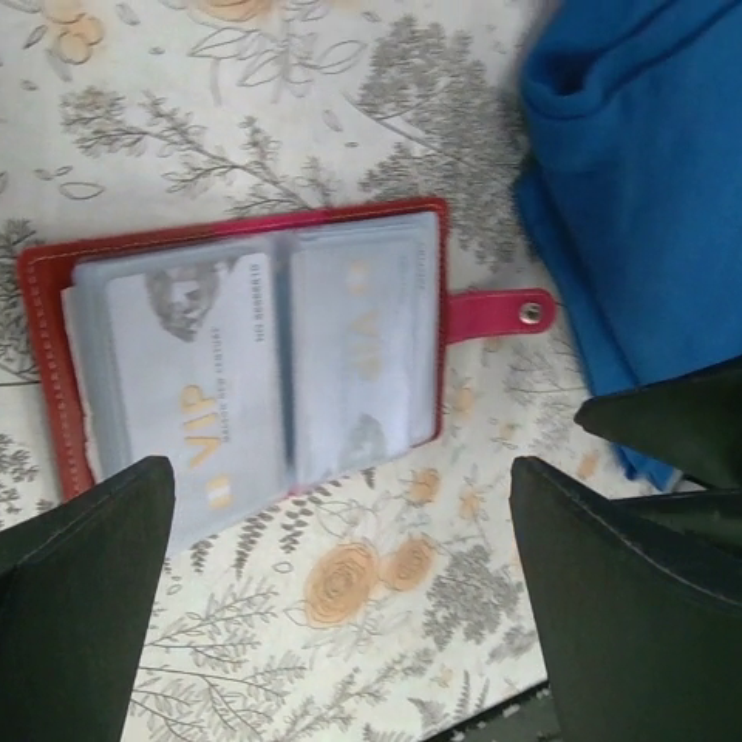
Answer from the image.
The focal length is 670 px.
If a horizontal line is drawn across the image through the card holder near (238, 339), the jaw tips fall below it.
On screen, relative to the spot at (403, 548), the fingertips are higher.
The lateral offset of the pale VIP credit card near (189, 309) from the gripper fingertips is 46 mm left.
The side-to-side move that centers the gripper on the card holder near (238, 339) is 34 mm left.
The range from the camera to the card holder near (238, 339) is 208 mm.
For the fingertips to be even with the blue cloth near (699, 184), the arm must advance 197 mm.
